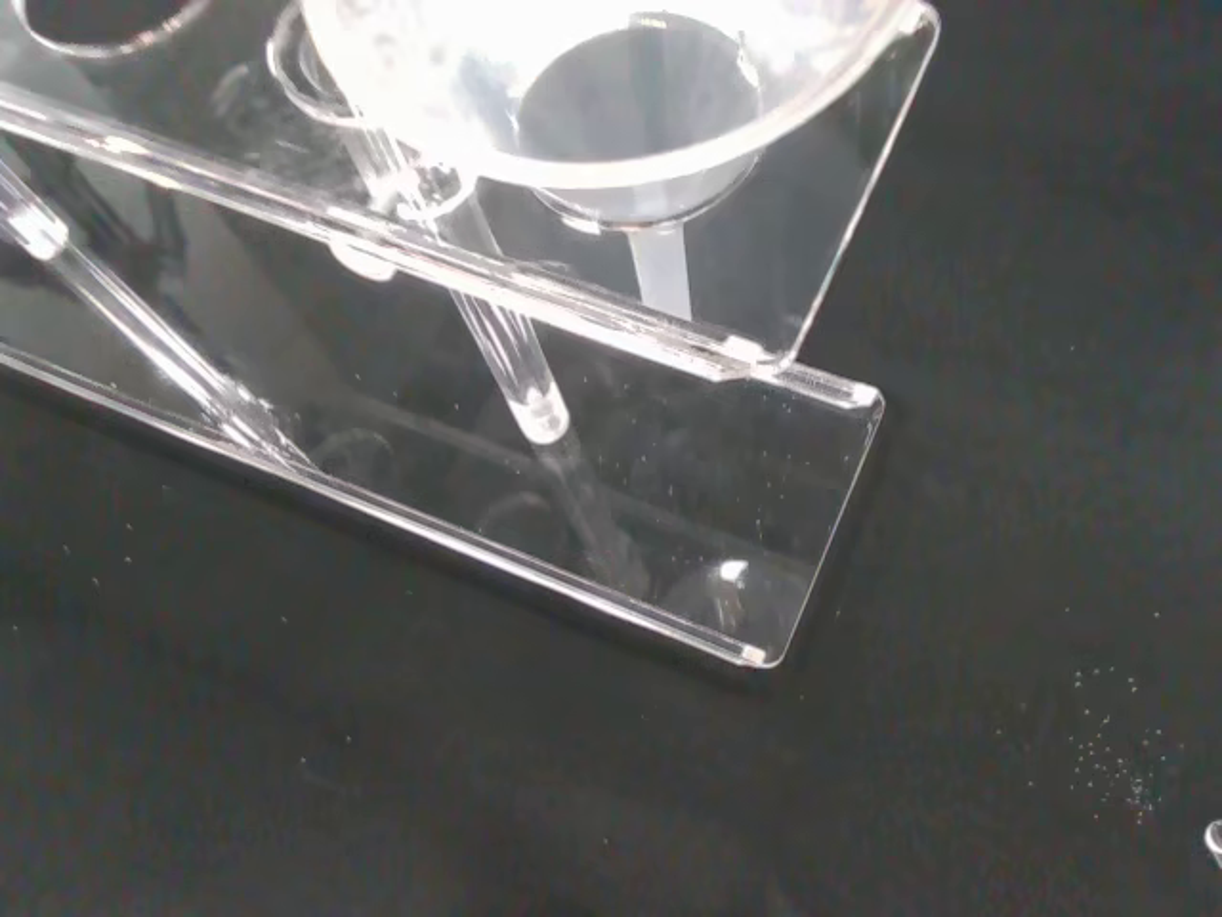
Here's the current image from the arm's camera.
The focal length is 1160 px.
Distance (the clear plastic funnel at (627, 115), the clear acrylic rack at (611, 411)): 18.0 centimeters.
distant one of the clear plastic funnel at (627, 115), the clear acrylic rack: The clear acrylic rack.
